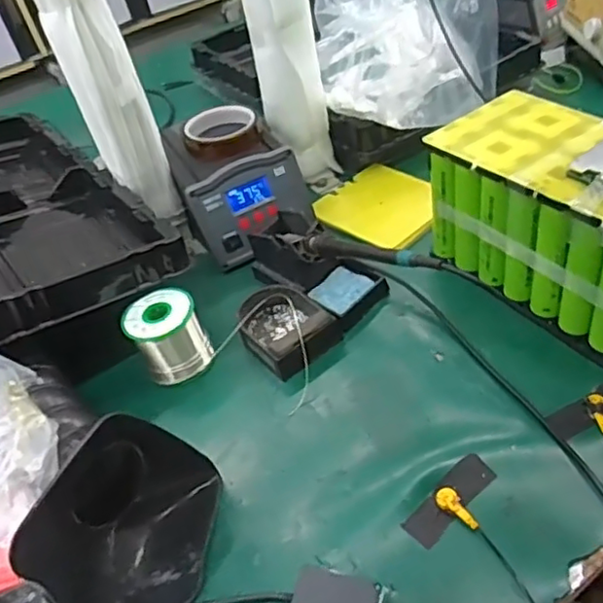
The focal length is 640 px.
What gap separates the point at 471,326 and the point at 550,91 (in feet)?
1.725

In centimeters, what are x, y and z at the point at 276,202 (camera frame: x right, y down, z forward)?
(-2.5, -11.2, 74.4)

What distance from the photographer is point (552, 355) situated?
0.564 m

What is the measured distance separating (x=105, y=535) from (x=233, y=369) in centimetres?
20.6

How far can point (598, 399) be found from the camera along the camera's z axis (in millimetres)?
511

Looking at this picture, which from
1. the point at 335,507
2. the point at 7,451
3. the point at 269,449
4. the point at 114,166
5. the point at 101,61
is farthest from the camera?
the point at 114,166

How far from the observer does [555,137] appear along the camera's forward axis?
1.909ft

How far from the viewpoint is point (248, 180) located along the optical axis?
736mm

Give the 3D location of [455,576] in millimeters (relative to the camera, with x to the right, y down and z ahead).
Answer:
(114, 202, 448)

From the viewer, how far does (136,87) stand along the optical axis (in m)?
0.688

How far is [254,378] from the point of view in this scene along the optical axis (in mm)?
635

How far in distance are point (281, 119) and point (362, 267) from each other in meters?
0.248

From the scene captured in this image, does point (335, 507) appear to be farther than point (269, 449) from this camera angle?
No

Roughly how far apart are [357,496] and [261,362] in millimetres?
190

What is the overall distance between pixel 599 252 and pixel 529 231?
0.246 ft

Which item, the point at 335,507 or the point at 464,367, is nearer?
the point at 335,507

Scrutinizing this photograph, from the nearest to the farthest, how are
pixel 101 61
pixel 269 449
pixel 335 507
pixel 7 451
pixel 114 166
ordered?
pixel 7 451 < pixel 335 507 < pixel 269 449 < pixel 101 61 < pixel 114 166

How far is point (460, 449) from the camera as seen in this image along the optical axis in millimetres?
517

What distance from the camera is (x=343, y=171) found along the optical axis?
85.9cm

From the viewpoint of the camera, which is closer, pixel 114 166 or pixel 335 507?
pixel 335 507

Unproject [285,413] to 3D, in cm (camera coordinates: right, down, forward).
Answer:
(-1.3, 10.7, 59.6)

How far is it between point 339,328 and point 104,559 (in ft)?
0.962

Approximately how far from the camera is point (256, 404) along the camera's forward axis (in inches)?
24.10
